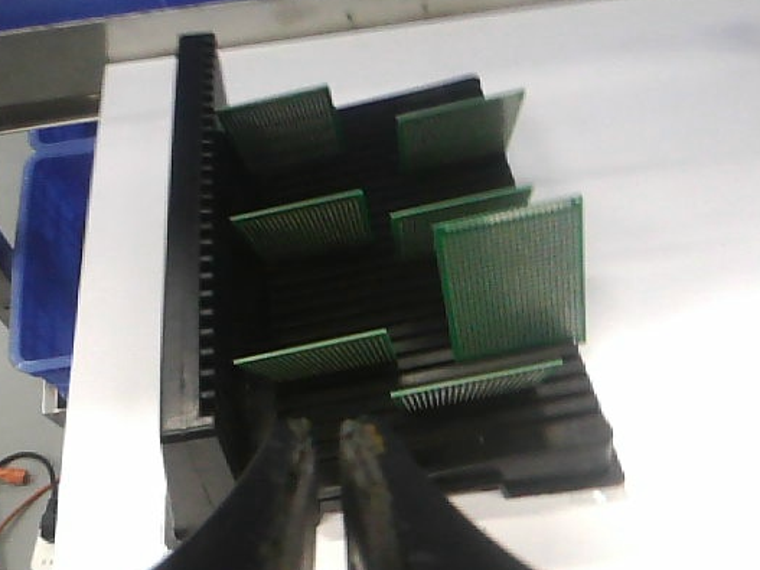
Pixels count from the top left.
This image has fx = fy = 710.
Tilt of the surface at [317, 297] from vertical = 85 deg
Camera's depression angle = 53 deg
